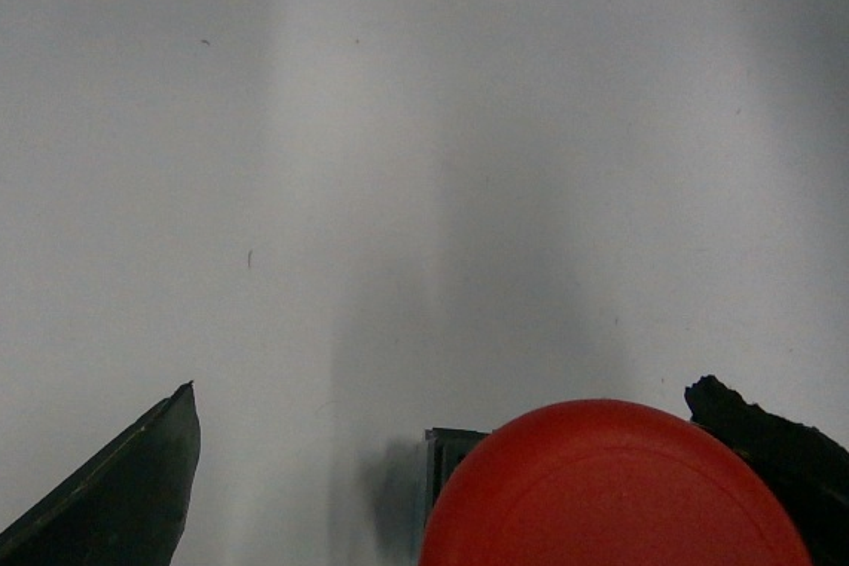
left or right for the red button seen at <599, 513>
(a) right
(b) left
Answer: (a) right
For this image, determine the depth of the red button seen at <599, 513>.
(a) 8.8 cm
(b) 6.2 cm
Answer: (b) 6.2 cm
